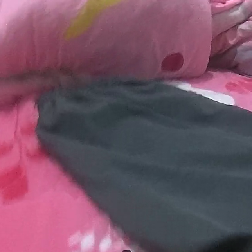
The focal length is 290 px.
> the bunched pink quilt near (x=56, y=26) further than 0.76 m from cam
no
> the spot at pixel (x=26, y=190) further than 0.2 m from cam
yes
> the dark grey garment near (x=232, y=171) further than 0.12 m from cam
yes
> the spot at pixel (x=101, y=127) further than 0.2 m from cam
yes
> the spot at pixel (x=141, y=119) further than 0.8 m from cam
no
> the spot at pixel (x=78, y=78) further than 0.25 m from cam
yes
